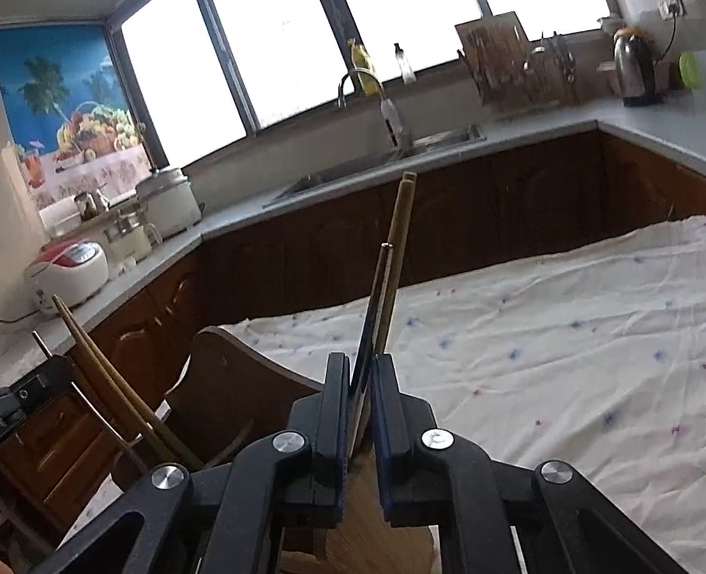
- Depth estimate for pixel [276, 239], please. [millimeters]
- Approximately 1327 millimeters.
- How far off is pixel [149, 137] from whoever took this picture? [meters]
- About 1.990 meters from the camera.
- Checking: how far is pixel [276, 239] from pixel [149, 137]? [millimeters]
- Roughly 1363 millimeters in a straight line.
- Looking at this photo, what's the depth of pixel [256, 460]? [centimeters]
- Maybe 7.1 centimeters.
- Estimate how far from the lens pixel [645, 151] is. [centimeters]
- Roughly 64.2 centimeters from the viewpoint.
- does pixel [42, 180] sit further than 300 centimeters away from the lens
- Nope.
